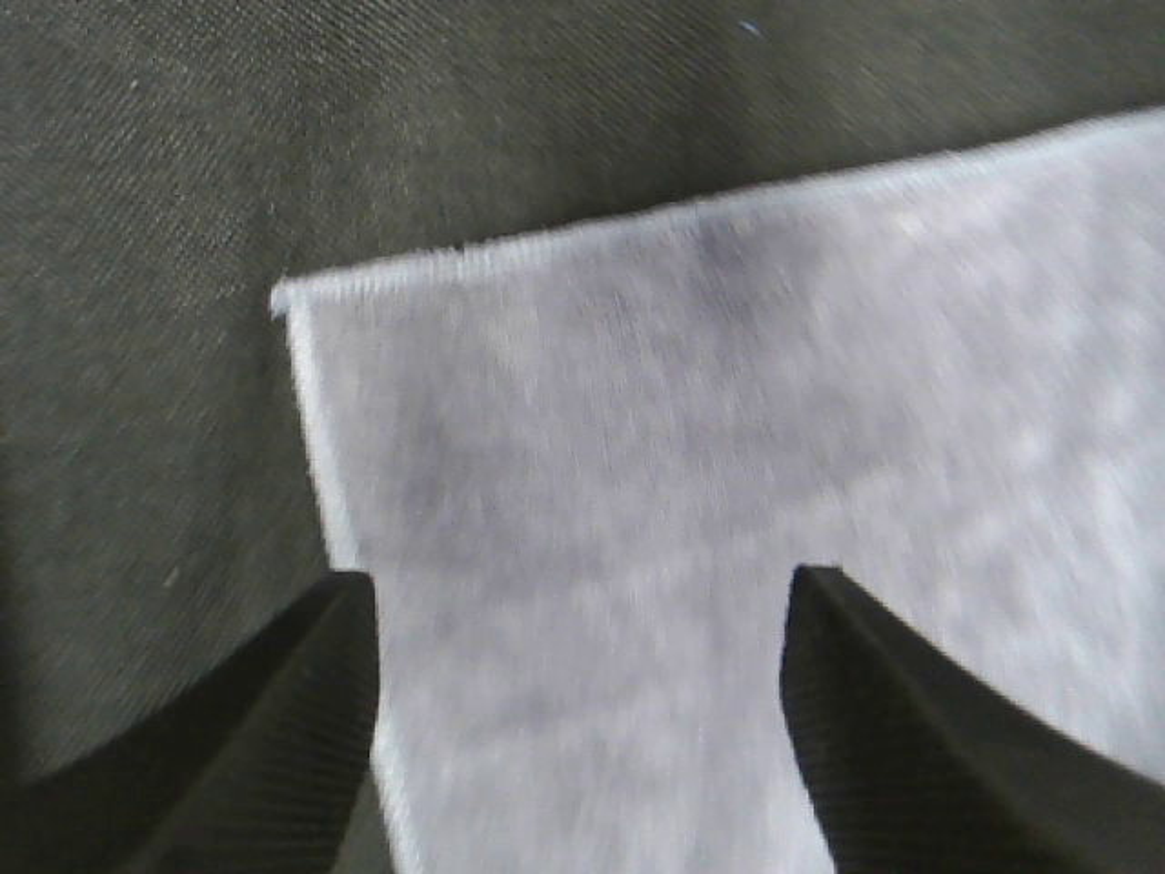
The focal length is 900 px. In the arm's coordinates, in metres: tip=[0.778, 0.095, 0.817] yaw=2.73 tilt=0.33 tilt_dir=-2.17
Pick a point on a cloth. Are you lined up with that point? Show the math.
Cloth: at (588, 436)
Spot straight below the gripper: (547, 523)
Gap right in the picture ≈ 0.009 m
Gap up in the picture ≈ 0.019 m
Picture right, in the arm's axes = (cos(yaw), sin(yaw)) = (cos(2.73), sin(2.73)) = (-0.916, 0.400)
Picture up, in the arm's axes = (-sin(yaw), cos(yaw)) = (-0.400, -0.916)
Move = gap right × picture right + gap up × picture up = 0.009 × (-0.916, 0.400) + 0.019 × (-0.400, -0.916) = (-0.016, -0.014) m
New position = tip + move = (0.778, 0.095) + (-0.016, -0.014) = (0.762, 0.081) m
Distance to move = √((-0.016)² + (-0.014)²) = 0.021 m
Lined up (within 0.02 m)? 0.021 ≥ 0.02, so no
